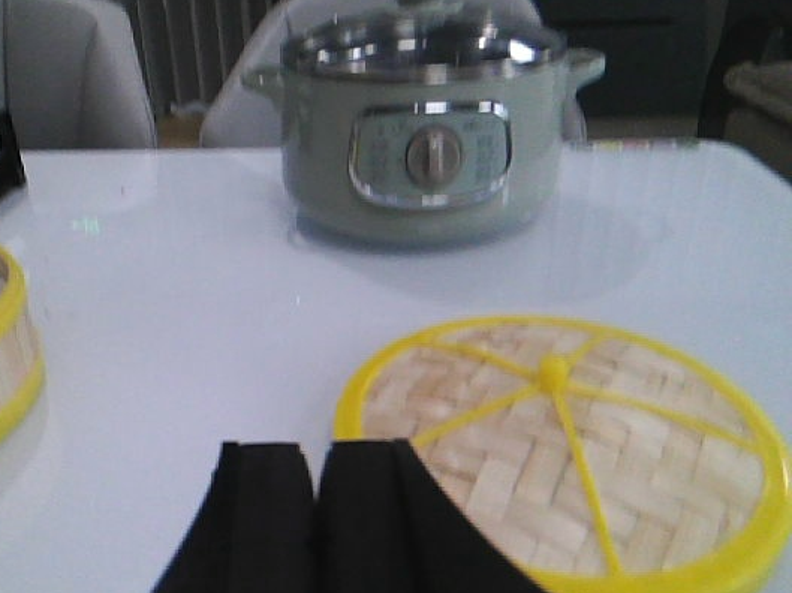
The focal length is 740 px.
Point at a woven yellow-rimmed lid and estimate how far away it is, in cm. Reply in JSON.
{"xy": [623, 472], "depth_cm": 32.6}
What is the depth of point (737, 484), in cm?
32.8
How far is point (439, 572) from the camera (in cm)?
7.9
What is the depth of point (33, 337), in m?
0.461
